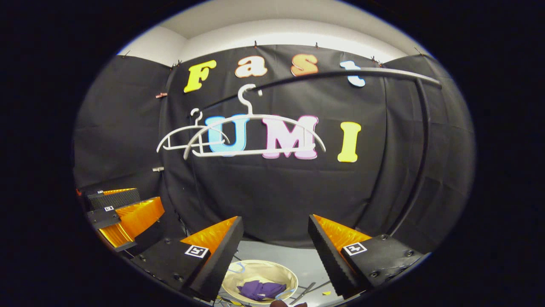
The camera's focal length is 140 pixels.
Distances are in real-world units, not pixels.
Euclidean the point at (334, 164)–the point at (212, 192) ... 86.0 cm
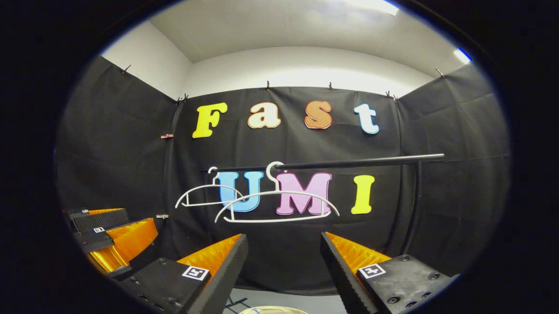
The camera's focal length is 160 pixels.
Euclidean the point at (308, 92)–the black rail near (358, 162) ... 98.0 cm
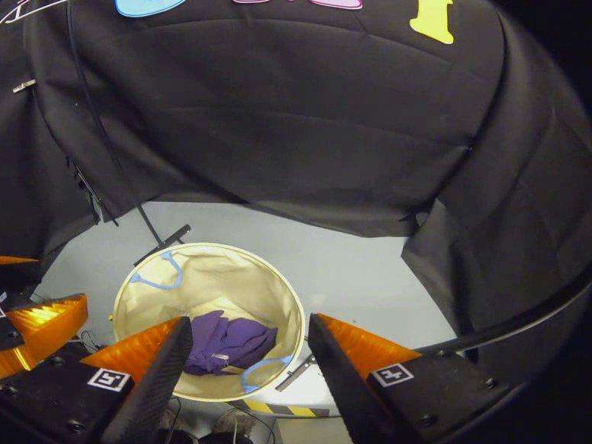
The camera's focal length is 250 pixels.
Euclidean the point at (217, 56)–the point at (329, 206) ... 74.8 cm
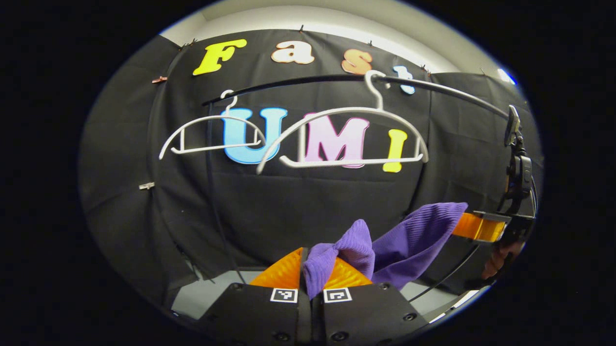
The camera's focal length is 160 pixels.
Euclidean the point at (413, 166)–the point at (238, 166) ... 105.9 cm
